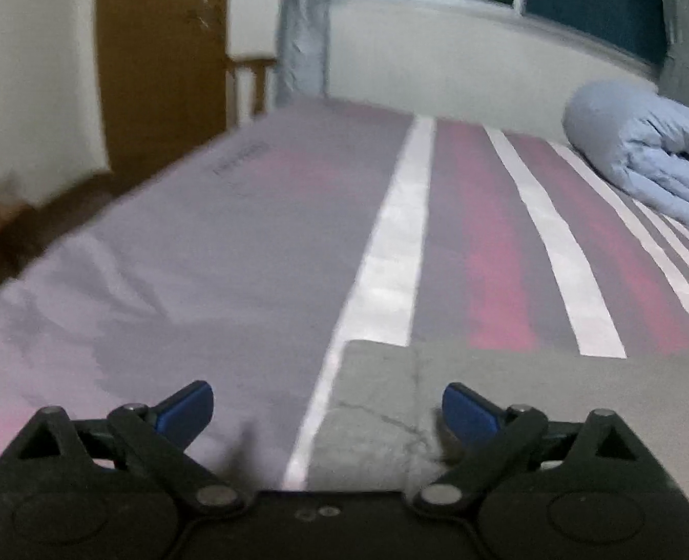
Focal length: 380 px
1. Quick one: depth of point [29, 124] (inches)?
48.3 in
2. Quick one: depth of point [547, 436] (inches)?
3.2 in
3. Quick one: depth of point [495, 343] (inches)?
10.7 in
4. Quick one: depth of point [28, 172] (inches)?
51.4 in
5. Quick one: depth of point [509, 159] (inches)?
28.1 in
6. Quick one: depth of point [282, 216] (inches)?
16.2 in
